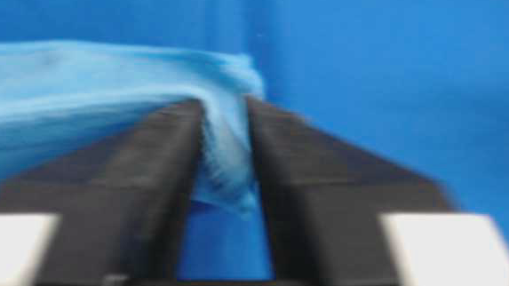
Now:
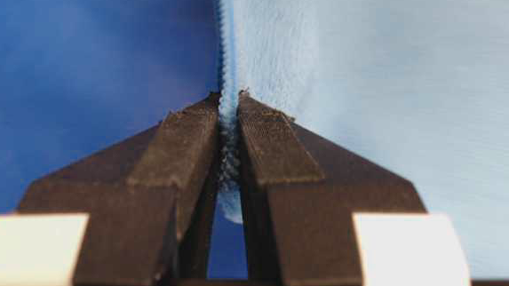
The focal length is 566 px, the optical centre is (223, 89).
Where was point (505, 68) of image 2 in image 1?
out of view
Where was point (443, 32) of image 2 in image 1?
out of view
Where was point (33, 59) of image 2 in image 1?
out of view
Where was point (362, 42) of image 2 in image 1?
out of view
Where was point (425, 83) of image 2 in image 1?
out of view
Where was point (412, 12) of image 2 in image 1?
out of view
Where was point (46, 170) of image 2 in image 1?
on the gripper
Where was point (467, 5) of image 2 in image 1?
out of view
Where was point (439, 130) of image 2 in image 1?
out of view
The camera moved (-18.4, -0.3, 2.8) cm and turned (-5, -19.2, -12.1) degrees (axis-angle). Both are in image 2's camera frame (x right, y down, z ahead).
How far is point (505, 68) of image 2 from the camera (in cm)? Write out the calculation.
Match in image 1: out of view, so can't triangulate
Estimated depth ≈ 22.8 cm
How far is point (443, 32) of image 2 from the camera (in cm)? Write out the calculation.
Match in image 1: out of view, so can't triangulate
Estimated depth ≈ 23.7 cm
